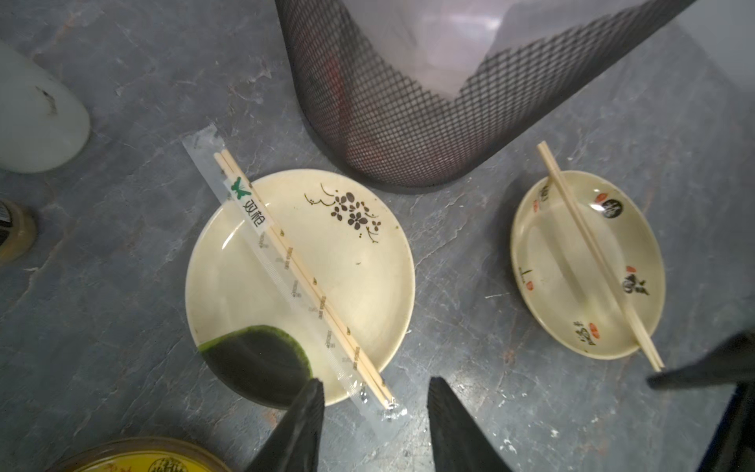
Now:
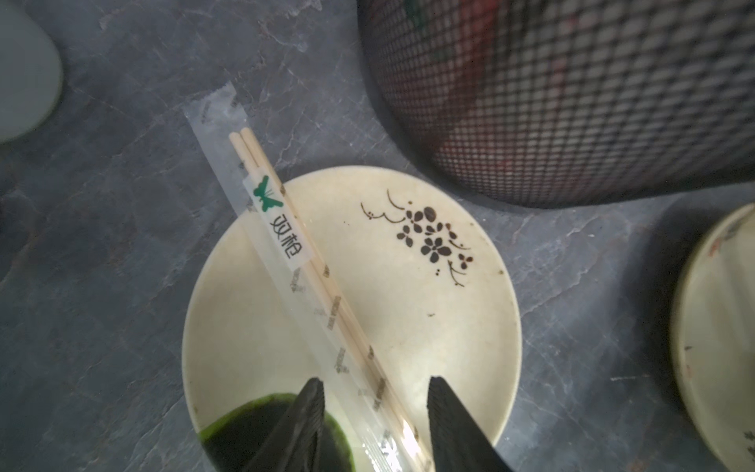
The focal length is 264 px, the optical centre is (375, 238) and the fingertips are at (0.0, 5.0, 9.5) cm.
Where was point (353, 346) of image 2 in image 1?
[303, 280]
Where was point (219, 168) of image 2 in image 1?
[207, 175]
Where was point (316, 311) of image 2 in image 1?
[277, 259]
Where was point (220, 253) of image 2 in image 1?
[208, 230]
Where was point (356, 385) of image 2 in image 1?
[307, 305]
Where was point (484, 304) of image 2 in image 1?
[390, 250]
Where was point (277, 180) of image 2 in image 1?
[247, 179]
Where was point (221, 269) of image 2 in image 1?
[210, 240]
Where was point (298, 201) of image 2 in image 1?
[261, 194]
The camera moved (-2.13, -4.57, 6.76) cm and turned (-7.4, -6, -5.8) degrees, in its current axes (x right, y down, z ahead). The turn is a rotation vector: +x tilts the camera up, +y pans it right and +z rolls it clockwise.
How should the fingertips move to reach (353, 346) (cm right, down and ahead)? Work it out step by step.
Match in image 1: (303, 280)
Lens distortion: small
Without the rotation = (303, 280) rotated by (7.4, 6, 5.8) degrees = (331, 239)
Parallax in y = 239 - 346 = -107 px
Pixels from centre = 239 - 238 = 1 px
Depth = (focal length × move down - pixels from centre × move ahead) / parallax = (264 × (-4.57) - 1 × 6.76) / (-107) = (-1206.48 - 6.76) / (-107) = -1213.24 / (-107) = 11.3 cm
Right of the camera ≈ -0.9 cm
Down from the camera ≈ 4.4 cm
From the fingertips = (right, down, depth) - fingertips = (-0.9, 4.4, 11.3) - (0.0, 5.0, 9.5) = (-0.9, -0.6, 1.8) cm
Is that point where the fingertips would close? no
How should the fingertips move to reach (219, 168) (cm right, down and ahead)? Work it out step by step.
Match in image 1: (207, 175)
Lens distortion: small
Without the rotation = (207, 175) rotated by (7.4, 6, 5.8) degrees = (246, 127)
Parallax in y = 127 - 168 = -41 px
Pixels from centre = 127 - 238 = -111 px
Depth = (focal length × move down - pixels from centre × move ahead) / parallax = (264 × (-4.57) - (-111) × 6.76) / (-41) = (-1206.48 - (-750.36)) / (-41) = -456.12 / (-41) = 11.1 cm
Right of the camera ≈ -6.5 cm
Down from the camera ≈ -2.8 cm
From the fingertips = (right, down, depth) - fingertips = (-6.5, -2.8, 11.1) - (0.0, 5.0, 9.5) = (-6.5, -7.8, 1.6) cm
Is that point where the fingertips would close? no
